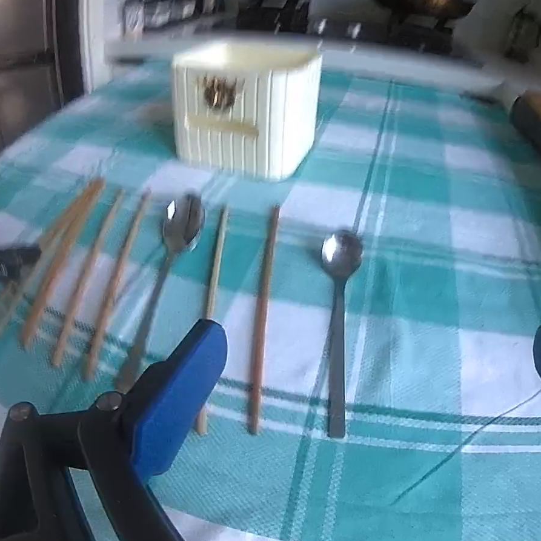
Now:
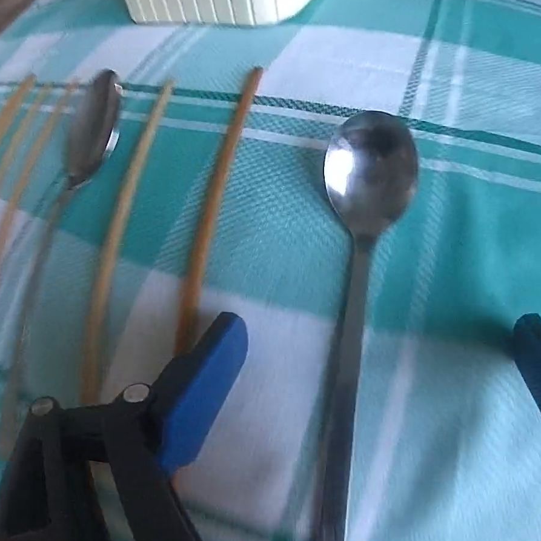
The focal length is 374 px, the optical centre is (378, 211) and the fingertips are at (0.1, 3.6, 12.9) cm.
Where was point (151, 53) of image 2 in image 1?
[204, 185]
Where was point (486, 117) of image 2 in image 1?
[395, 231]
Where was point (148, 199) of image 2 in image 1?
[229, 263]
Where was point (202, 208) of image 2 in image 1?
[262, 269]
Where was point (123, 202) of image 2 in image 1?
[215, 263]
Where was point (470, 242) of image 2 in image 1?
[387, 282]
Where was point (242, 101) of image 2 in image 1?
[272, 223]
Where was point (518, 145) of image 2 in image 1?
[412, 243]
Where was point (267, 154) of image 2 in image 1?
[290, 248]
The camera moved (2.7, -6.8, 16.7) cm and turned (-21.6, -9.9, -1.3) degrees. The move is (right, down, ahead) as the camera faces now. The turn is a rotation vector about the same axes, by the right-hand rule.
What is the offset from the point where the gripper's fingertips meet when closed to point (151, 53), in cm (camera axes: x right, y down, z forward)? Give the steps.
Same point in image 1: (204, 185)
Lens distortion: too large to triangulate
Depth ≈ 19.7 cm
Right of the camera ≈ -15.1 cm
Down from the camera ≈ -10.5 cm
Offset = (right, down, depth) - fingertips = (-15.1, -10.5, 19.7) - (0.1, 3.6, 12.9) = (-15.2, -14.1, 6.8) cm
Between the fingers? no
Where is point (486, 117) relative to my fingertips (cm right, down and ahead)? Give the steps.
Same point in image 1: (395, 231)
Lens distortion: too large to triangulate
Depth ≈ 17.0 cm
Right of the camera ≈ 5.1 cm
Down from the camera ≈ -4.5 cm
Offset = (right, down, depth) - fingertips = (5.1, -4.5, 17.0) - (0.1, 3.6, 12.9) = (5.0, -8.1, 4.1) cm
Between the fingers? no
